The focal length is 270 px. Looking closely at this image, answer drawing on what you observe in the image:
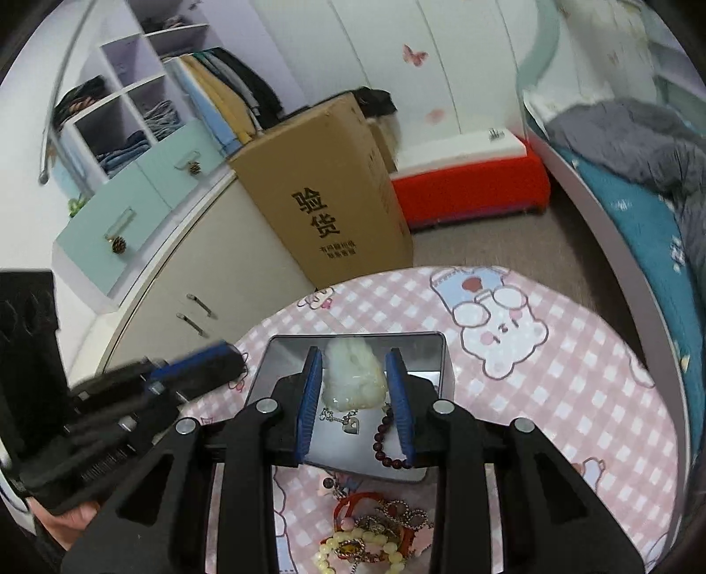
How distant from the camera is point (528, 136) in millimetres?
1042

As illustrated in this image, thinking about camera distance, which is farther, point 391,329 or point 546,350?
point 391,329

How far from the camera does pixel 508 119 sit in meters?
1.07

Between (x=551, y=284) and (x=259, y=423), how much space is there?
1.20m

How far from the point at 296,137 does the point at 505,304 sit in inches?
30.24

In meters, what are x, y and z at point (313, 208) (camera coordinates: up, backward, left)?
(0.288, -0.956, 0.139)

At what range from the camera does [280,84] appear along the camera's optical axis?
42.52 inches

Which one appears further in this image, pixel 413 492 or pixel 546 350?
pixel 546 350

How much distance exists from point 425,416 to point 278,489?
203 millimetres

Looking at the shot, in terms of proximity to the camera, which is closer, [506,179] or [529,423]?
[529,423]

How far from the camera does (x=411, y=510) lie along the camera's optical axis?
14.5cm

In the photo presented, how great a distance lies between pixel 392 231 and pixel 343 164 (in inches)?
12.84

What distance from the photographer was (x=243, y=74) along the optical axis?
92.8cm

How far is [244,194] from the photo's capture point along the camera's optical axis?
37.29 inches

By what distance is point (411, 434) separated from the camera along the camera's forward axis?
7.3 cm

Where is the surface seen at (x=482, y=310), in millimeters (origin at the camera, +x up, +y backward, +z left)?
(-20, -226, -117)

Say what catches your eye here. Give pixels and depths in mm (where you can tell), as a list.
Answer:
- tall cardboard box (326, 189): 887 mm
- pale jade pendant (353, 374): 125 mm
- dark red bead bracelet (384, 441)
- wardrobe (132, 186): 600 mm
- silver heart chain (347, 419)
- shiny metal tin (433, 353)

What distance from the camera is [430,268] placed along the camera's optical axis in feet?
0.95
